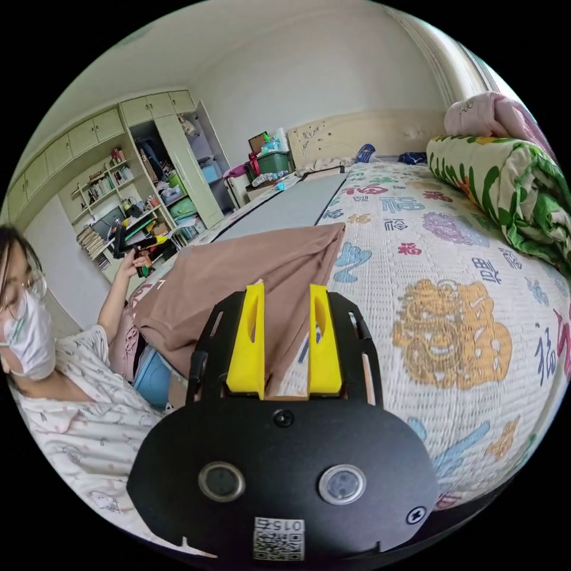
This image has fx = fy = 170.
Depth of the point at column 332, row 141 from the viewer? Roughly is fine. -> 6 feet.
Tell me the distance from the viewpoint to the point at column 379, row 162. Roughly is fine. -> 5 feet.
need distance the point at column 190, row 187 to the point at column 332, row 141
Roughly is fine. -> 8 feet.
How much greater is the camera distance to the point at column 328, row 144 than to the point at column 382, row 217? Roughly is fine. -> 4 feet.
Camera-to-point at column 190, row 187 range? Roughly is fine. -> 8 feet.
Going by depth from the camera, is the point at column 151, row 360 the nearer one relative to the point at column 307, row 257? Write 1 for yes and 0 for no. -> 0
